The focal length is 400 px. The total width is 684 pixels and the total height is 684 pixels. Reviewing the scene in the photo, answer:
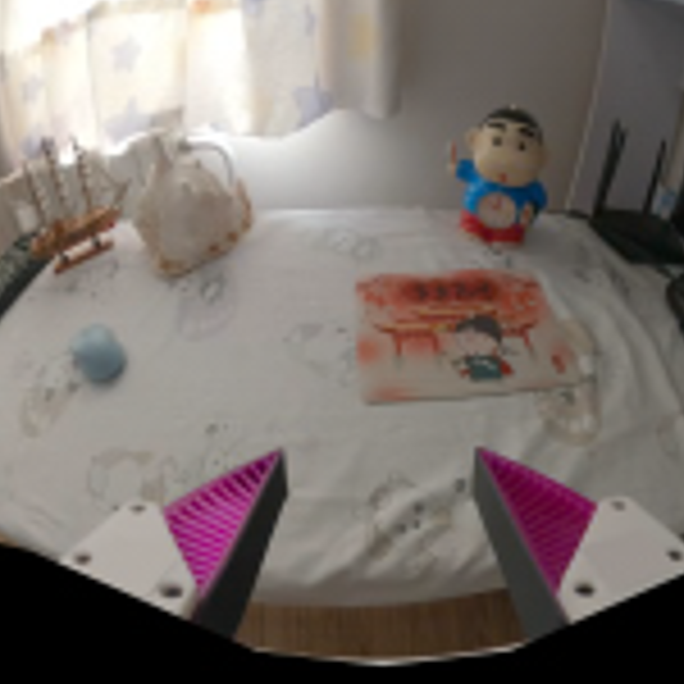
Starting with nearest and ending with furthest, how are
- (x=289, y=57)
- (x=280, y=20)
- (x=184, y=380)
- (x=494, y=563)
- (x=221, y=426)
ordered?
(x=494, y=563) → (x=221, y=426) → (x=184, y=380) → (x=280, y=20) → (x=289, y=57)

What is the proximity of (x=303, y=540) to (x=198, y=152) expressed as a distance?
30.83 inches

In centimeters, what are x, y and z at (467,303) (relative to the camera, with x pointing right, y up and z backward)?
(16.5, 5.0, -50.7)

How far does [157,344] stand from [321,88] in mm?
559

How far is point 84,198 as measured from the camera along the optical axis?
0.53 meters

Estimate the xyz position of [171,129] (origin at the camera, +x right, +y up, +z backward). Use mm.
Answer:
(-389, 448, -725)

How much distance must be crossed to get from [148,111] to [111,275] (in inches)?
17.01

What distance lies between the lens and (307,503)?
0.34 m

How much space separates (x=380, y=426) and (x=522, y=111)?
1.547 feet

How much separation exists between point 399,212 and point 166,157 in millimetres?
401

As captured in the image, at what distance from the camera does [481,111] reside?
2.326 feet

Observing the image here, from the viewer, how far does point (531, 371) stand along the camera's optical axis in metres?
0.43

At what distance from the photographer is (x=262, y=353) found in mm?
454

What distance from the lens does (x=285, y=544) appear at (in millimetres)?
309

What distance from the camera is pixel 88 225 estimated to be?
0.55 meters

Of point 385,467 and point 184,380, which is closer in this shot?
point 385,467

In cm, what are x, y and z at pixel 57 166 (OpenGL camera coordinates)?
(-45.4, 25.1, -44.8)

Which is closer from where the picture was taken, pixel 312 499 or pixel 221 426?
pixel 312 499

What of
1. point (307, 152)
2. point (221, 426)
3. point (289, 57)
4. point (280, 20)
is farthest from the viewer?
point (307, 152)

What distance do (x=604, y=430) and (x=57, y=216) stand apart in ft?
2.74

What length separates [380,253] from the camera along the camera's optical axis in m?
0.58

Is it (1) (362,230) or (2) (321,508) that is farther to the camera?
(1) (362,230)

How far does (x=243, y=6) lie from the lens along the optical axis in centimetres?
48.7
